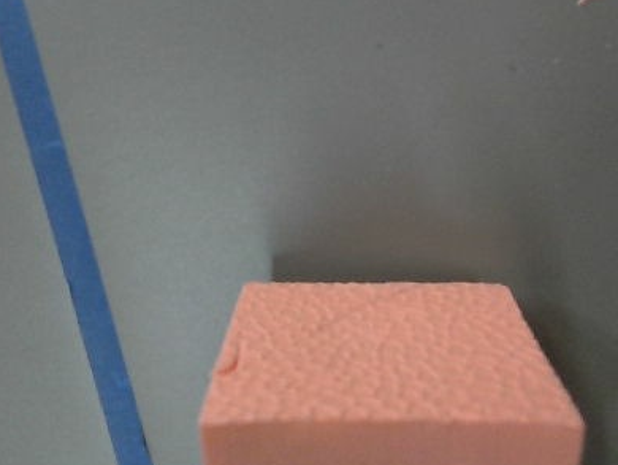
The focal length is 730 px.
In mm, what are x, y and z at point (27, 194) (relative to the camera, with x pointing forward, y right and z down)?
(179, -68, -9)

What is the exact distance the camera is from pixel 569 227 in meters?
0.16

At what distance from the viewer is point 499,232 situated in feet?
0.53

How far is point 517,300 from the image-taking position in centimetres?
16.4

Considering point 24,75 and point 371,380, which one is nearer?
point 371,380

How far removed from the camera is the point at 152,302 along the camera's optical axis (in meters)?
0.18

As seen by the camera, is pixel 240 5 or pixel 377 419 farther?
pixel 240 5

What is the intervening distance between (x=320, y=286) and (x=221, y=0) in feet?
0.22

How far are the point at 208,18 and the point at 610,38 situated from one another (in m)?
0.09

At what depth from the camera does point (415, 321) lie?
13.9 cm

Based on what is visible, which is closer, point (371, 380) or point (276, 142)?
point (371, 380)

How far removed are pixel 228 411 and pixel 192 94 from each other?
8.0cm

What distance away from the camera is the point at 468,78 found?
15.4 cm

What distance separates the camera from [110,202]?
0.18 meters

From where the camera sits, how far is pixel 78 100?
171mm

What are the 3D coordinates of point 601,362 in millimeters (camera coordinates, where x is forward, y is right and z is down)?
(164, 66, 29)

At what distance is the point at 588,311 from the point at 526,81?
5.3cm

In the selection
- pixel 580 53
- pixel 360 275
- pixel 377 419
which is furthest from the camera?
pixel 360 275

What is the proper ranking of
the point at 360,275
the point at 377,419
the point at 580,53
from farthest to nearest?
the point at 360,275 > the point at 580,53 > the point at 377,419

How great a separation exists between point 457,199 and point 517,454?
0.07 m

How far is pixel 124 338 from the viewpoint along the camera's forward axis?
184 mm

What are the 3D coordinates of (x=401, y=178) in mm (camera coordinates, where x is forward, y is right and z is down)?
(162, 21, -12)

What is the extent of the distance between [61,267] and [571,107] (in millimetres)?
125
